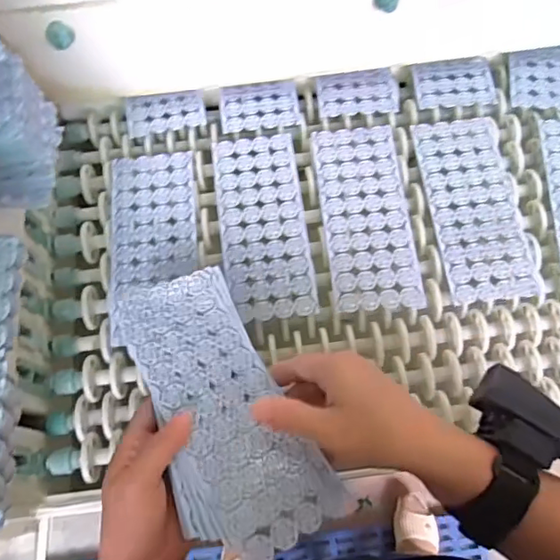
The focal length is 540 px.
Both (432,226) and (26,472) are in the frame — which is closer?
(26,472)

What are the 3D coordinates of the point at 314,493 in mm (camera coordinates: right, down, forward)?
(24, 146, 372)

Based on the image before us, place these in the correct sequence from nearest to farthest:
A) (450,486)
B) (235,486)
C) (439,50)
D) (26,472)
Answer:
(450,486), (235,486), (26,472), (439,50)

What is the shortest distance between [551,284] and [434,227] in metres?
0.124

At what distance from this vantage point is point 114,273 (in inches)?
20.40

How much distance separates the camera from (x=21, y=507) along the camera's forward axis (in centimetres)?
43.4

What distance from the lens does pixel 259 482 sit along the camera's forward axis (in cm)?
37.4

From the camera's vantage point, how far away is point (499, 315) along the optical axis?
517 mm

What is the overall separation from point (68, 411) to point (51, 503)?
7.7 centimetres

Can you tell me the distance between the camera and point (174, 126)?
1.925 ft

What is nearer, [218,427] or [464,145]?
[218,427]

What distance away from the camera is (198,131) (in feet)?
1.979

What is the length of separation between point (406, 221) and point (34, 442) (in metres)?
0.394

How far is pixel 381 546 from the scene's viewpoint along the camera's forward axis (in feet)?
4.133

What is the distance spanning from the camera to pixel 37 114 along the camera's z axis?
0.459m

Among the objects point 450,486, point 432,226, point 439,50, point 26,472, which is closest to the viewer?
point 450,486

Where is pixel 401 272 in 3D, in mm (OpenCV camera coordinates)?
(115, -7, 515)

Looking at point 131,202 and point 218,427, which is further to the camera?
point 131,202

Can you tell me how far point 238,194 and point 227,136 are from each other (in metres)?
0.079

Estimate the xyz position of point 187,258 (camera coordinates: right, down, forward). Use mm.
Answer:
(-89, -21, 522)

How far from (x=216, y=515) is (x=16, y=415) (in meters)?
0.146

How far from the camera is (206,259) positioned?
1.779 feet

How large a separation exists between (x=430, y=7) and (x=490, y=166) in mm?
263
